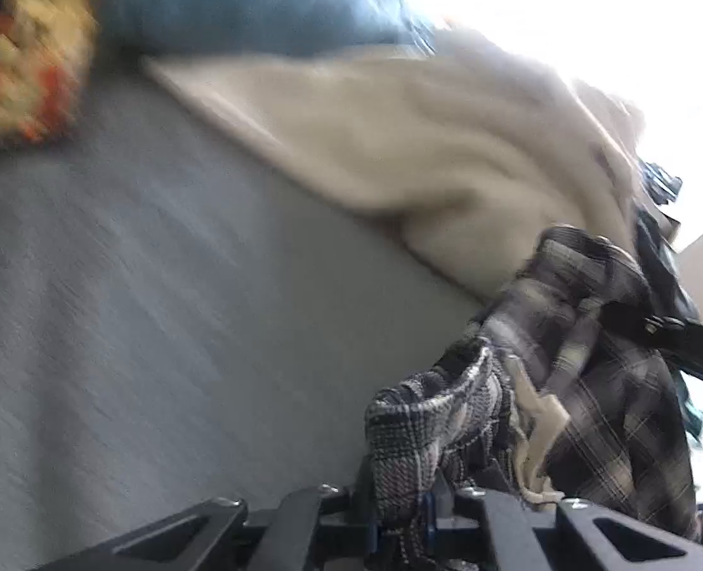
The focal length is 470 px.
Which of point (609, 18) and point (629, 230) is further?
point (609, 18)

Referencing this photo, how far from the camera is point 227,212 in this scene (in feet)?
0.930

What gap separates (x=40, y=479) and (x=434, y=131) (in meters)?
0.394

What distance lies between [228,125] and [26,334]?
0.236 meters

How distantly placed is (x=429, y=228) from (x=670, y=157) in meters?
1.972

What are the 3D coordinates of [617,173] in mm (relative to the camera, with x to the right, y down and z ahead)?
(254, -118, 405)

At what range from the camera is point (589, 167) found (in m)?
0.412

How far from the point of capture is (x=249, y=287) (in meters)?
0.253

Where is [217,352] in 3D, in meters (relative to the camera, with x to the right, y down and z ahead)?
(-0.062, 0.030, 0.214)

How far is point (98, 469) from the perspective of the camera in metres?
0.146

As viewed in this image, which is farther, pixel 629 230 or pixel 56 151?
pixel 629 230

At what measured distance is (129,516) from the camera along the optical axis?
5.59 inches

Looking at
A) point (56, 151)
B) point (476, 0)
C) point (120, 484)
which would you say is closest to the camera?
point (120, 484)

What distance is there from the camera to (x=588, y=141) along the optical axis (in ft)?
1.301

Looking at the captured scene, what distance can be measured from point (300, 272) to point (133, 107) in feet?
0.583

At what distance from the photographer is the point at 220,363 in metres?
0.210

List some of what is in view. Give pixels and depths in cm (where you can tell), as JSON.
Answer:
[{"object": "plaid garment", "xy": [585, 394]}, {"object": "cream blanket", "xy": [445, 134], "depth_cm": 41.3}, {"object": "grey bed cover", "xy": [109, 318], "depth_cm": 19.1}]

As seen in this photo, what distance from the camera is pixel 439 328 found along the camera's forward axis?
1.079 feet
